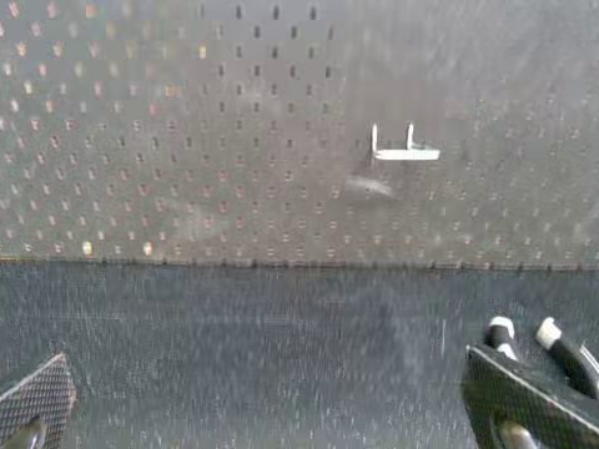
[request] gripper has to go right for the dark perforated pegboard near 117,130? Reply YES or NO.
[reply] NO
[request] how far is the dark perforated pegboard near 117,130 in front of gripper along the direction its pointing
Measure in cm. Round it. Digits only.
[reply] 23
